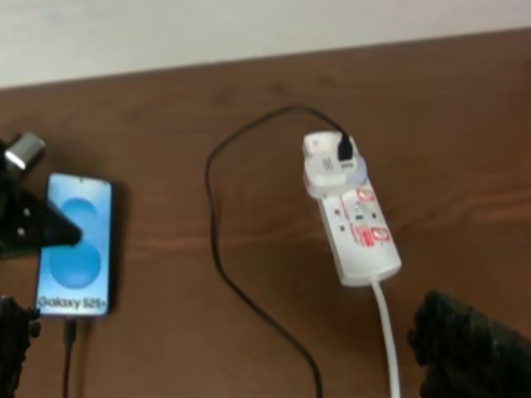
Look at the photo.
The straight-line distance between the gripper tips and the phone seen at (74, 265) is 16in.
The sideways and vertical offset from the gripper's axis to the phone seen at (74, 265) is 6in left and 8in down.
